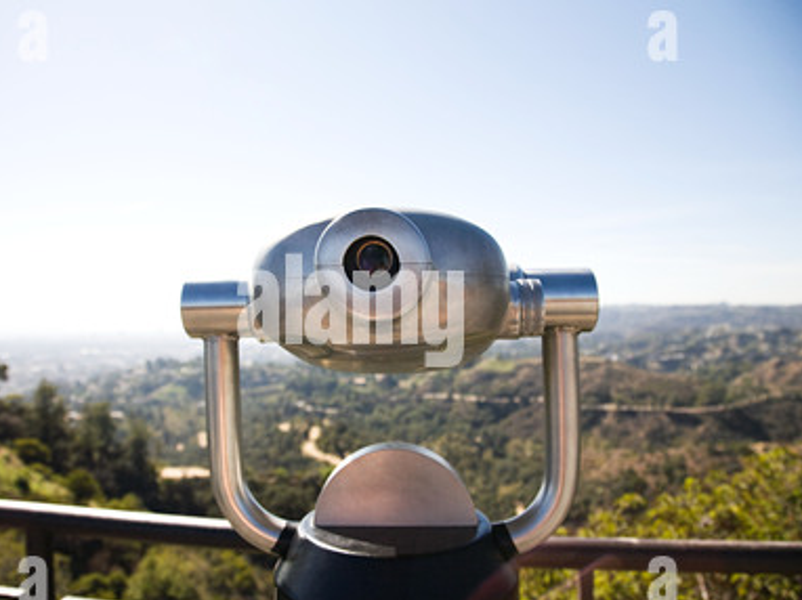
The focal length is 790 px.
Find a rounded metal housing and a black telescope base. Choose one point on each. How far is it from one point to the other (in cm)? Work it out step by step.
Rounded metal housing: pixel (383, 301), depth ≈ 80.8 cm
Black telescope base: pixel (395, 582), depth ≈ 89.5 cm
Offset across the image ≈ 31.4 cm
Depth offset = 89.5 - 80.8 = 8.7 cm
Total distance = √(offset across the image² + depth offset²) = √(31.4² + 8.7²) = 32.6 cm
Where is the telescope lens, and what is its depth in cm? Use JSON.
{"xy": [370, 256], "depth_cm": 85.3}
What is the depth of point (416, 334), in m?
0.844
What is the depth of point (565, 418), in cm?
104.3
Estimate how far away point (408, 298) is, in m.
0.812
